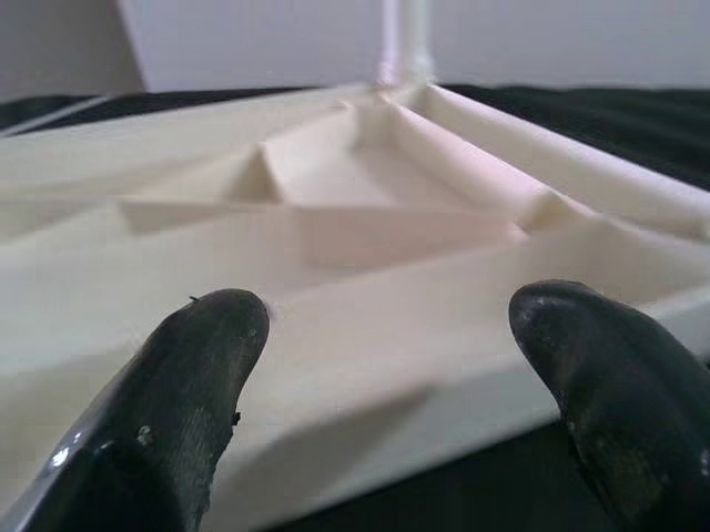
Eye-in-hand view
For this image, determine the depth of point 535,365. Answer in a sentence.
Answer:
I'd estimate 3.7 inches.
Figure out whether point 565,412 or point 132,419 is nearer the camera. Answer in a sentence.
Answer:
That's point 132,419.
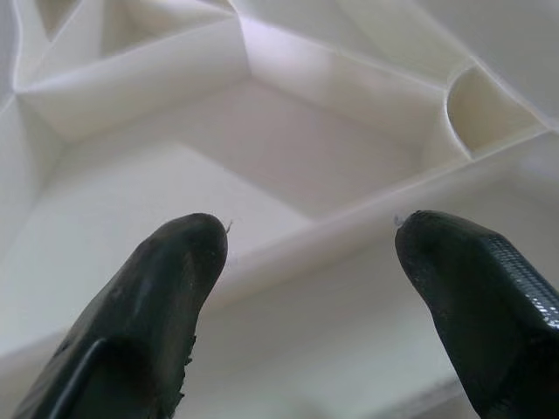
For this image, determine the depth of point 210,285. Answer in a sentence.
Answer:
I'd estimate 3.6 inches.
Figure out whether point 474,371 or point 218,243 is nearer the camera. Answer in a sentence.
Answer:
That's point 474,371.
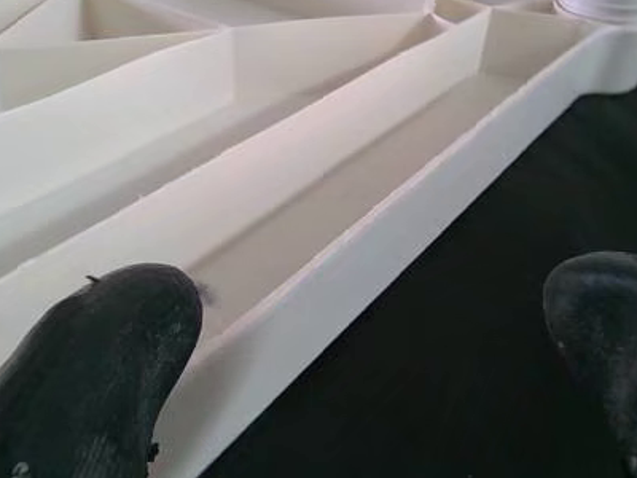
For this image, determine the depth of point 559,236. Answer in a sentence.
Answer:
I'd estimate 8.9 inches.
Figure out whether point 583,16 or point 250,212 is nearer the camera. Answer in a sentence.
Answer:
That's point 250,212.
